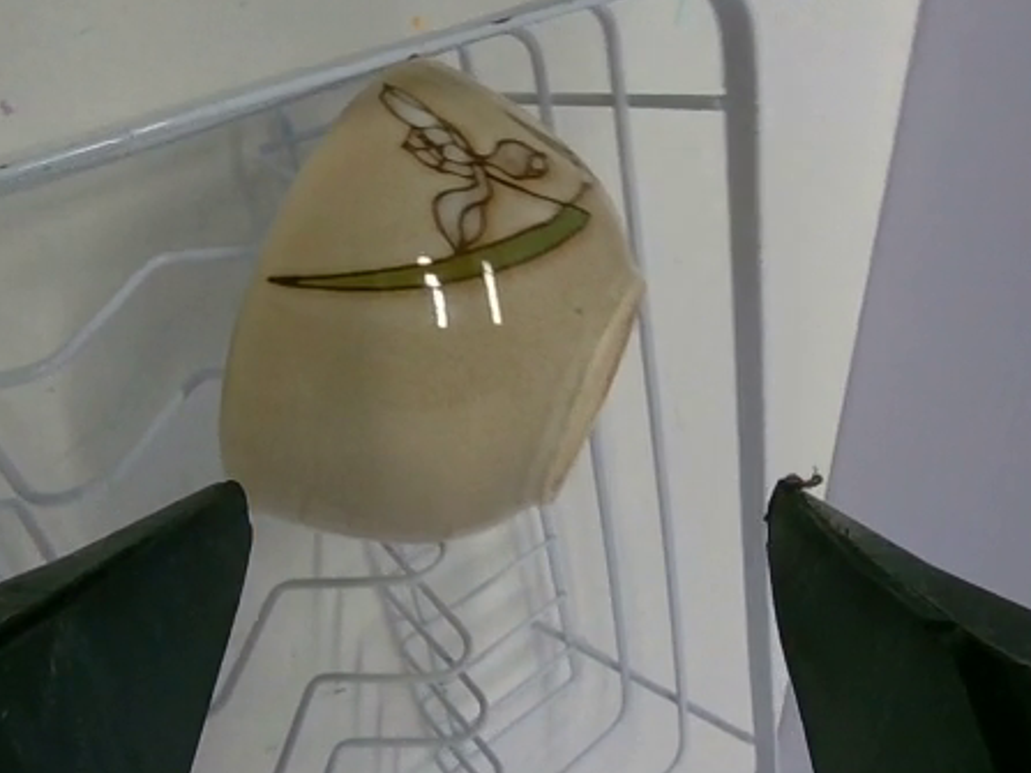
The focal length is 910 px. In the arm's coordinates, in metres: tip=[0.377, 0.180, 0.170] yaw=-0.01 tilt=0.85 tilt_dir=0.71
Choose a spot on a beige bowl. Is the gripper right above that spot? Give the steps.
Beige bowl: at (432, 331)
Where the gripper would land: (370, 431)
Offset right in the picture ~ 0.010 m
Offset up in the picture ~ 0.020 m
Picture right, in the arm's axes = (cos(yaw), sin(yaw)) = (cos(-0.01), sin(-0.01)) = (1.000, -0.010)
Picture up, in the arm's axes = (-sin(yaw), cos(yaw)) = (0.010, 1.000)
Move = offset right * picture right + offset up * picture up = 0.010 * (1.000, -0.010) + 0.020 * (0.010, 1.000) = (0.010, 0.020) m
Goal = tip + move = (0.377, 0.180) + (0.010, 0.020) = (0.387, 0.200) m
Distance to move = sqrt(0.010**2 + 0.020**2) = 0.022 m
Lined up (within 0.02 m)? 0.022 >= 0.02, so no
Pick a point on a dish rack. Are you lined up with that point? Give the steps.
Dish rack: at (494, 739)
Where the gripper would land: (370, 431)
Offset right in the picture ~ 0.114 m
Offset up in the picture ~ -0.219 m
Picture right, in the arm's axes = (cos(yaw), sin(yaw)) = (cos(-0.01), sin(-0.01)) = (1.000, -0.010)
Picture up, in the arm's axes = (-sin(yaw), cos(yaw)) = (0.010, 1.000)
Move = offset right * picture right + offset up * picture up = 0.114 * (1.000, -0.010) + (-0.219) * (0.010, 1.000) = (0.112, -0.220) m
Goal = tip + move = (0.377, 0.180) + (0.112, -0.220) = (0.489, -0.040) m
Distance to move = sqrt(0.112**2 + (-0.220)**2) = 0.247 m
Lined up (within 0.02 m)? 0.247 >= 0.02, so no
